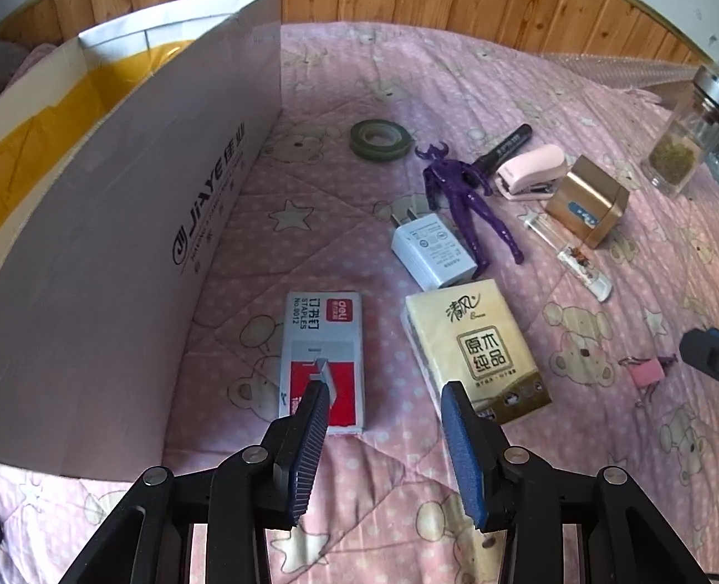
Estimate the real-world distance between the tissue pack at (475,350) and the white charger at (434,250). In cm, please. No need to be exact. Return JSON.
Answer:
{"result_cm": 6}
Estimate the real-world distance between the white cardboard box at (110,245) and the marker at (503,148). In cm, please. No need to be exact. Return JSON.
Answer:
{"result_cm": 28}
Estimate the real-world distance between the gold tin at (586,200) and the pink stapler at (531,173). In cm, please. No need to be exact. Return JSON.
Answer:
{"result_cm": 5}
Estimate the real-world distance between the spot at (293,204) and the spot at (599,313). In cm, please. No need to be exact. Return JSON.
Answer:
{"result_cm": 22}
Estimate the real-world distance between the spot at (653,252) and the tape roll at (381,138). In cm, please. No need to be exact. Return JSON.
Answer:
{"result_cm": 27}
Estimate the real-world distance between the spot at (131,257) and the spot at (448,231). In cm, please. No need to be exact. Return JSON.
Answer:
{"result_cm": 16}
